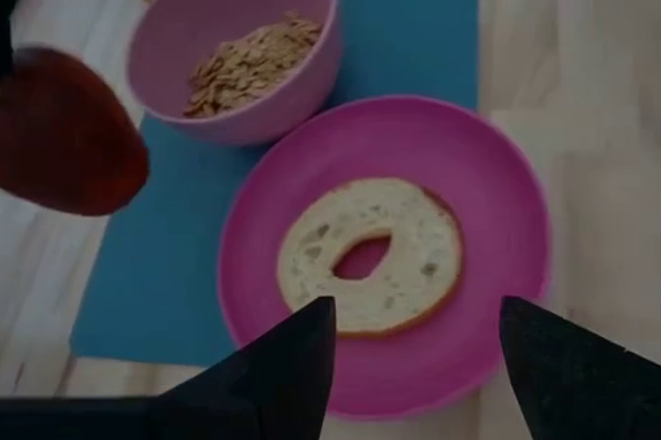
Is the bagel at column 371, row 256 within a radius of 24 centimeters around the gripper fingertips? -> yes
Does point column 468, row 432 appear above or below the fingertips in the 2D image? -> below
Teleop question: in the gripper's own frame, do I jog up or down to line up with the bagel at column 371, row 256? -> down
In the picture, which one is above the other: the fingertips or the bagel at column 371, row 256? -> the bagel at column 371, row 256
